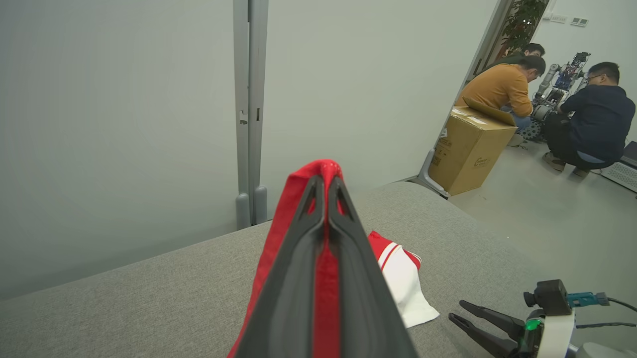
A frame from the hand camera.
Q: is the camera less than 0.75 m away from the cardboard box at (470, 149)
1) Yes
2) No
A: 2) No
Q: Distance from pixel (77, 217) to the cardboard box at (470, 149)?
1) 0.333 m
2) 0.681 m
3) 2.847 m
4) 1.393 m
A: 4) 1.393 m
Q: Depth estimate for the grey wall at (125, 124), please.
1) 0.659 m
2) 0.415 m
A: 2) 0.415 m
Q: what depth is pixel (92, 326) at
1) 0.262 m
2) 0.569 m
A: 1) 0.262 m
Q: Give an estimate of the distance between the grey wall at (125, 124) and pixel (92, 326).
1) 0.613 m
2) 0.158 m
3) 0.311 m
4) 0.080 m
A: 3) 0.311 m
